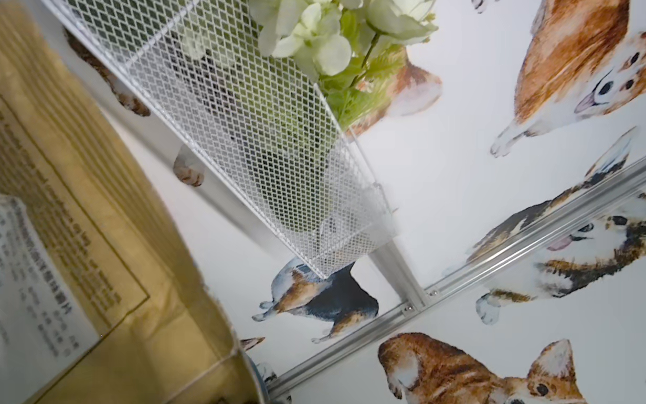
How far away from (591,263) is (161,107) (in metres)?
0.820

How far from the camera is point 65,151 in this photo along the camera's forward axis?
0.094m

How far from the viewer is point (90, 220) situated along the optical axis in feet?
0.299

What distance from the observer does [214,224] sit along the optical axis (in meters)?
0.500

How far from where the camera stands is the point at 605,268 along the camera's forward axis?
740 millimetres

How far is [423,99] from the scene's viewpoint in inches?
19.94

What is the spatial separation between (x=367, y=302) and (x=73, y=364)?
0.734 m

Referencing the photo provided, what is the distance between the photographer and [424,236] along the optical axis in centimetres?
70.1

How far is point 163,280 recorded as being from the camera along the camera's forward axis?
0.090 meters

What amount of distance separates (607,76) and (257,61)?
23.65 inches

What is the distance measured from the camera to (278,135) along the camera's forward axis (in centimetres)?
30.5

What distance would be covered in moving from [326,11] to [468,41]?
0.330 metres

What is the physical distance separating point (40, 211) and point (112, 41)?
15.2 centimetres

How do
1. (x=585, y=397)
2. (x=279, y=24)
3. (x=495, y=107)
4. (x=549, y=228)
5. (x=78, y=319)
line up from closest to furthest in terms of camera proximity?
(x=78, y=319) → (x=279, y=24) → (x=495, y=107) → (x=585, y=397) → (x=549, y=228)

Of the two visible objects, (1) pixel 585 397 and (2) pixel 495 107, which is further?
(1) pixel 585 397

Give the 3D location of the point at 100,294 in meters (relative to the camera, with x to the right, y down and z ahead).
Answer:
(-0.062, 0.024, 0.087)

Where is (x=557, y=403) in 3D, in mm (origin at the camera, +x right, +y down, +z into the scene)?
(390, 325, 658)

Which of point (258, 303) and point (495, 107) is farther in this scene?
point (258, 303)

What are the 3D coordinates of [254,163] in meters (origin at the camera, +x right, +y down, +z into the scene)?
(-0.064, -0.032, 0.314)

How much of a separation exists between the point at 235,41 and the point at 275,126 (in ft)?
0.246

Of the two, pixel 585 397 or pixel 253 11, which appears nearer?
pixel 253 11

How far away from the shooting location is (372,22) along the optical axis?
0.237 metres

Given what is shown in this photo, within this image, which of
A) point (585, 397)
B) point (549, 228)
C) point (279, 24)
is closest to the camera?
point (279, 24)
